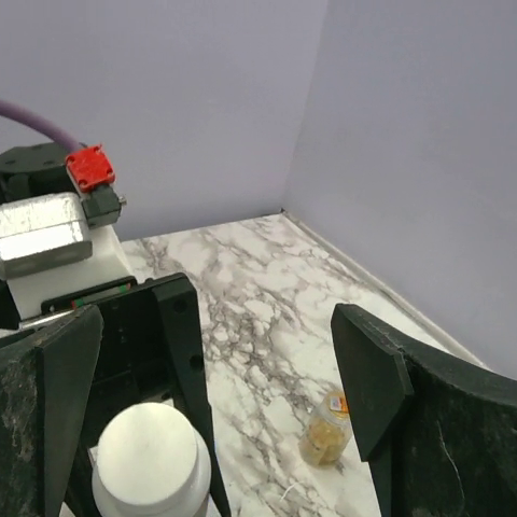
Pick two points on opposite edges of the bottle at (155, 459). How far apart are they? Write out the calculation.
Physical span ~ 4.8 cm
Edges: (96, 459), (209, 459)
Apparent span = 209 - 96 = 113 px
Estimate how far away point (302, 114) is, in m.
0.945
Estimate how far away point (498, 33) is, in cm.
59.3
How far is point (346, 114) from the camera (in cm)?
84.9
